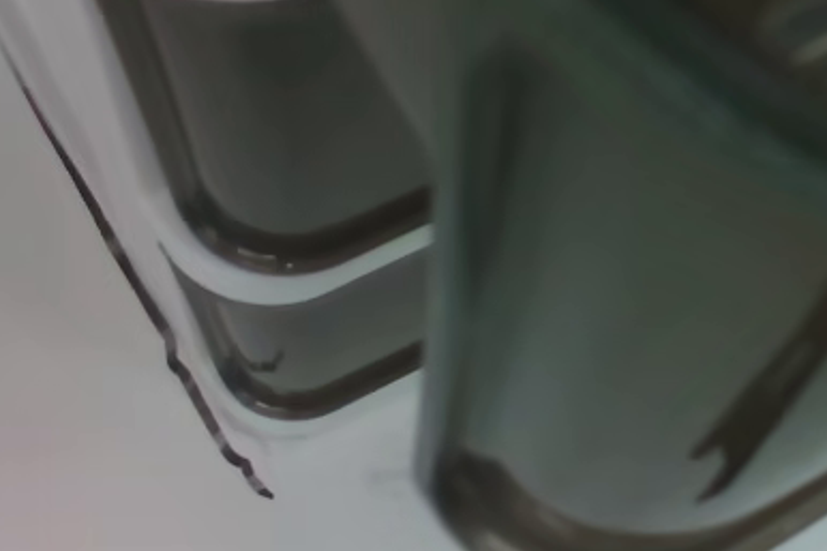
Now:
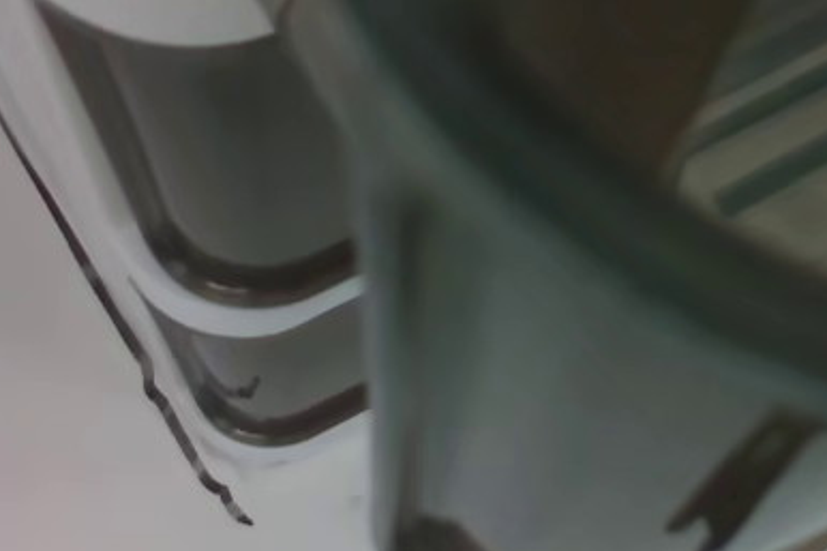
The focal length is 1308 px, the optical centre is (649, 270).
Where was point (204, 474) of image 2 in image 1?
[226, 447]
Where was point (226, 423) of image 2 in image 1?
[248, 396]
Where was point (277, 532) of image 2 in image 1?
[296, 505]
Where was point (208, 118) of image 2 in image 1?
[247, 79]
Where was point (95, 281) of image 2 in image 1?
[120, 256]
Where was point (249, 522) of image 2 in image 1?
[269, 494]
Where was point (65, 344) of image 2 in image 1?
[89, 316]
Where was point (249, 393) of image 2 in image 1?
[273, 366]
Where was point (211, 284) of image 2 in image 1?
[241, 250]
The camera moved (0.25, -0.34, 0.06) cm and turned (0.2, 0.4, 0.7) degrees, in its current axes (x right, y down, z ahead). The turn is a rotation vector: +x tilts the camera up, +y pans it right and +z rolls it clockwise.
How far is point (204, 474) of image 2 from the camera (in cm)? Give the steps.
Match in image 1: (226, 447)
Lens distortion: small
With the camera's turn undone = (226, 447) rotated by (-0.2, -0.4, -0.7) degrees = (218, 457)
Shift in y = 457 - 474 = -17 px
Pixels from centre = 457 - 270 = 187 px
Depth = (focal length · move down - pixels from centre · move ahead) / shift = (1308 · (-0.34) - 187 · 0.06) / (-17) = (-444.72 - 11.22) / (-17) = -455.94 / (-17) = 26.8 cm
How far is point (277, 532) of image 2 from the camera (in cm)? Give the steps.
Match in image 1: (296, 505)
Lens distortion: small
With the camera's turn undone = (296, 505) rotated by (-0.2, -0.4, -0.7) degrees = (289, 515)
Shift in y = 515 - 532 = -17 px
Pixels from centre = 515 - 270 = 245 px
Depth = (focal length · move down - pixels from centre · move ahead) / shift = (1308 · (-0.34) - 245 · 0.06) / (-17) = (-444.72 - 14.7) / (-17) = -459.42 / (-17) = 27.0 cm
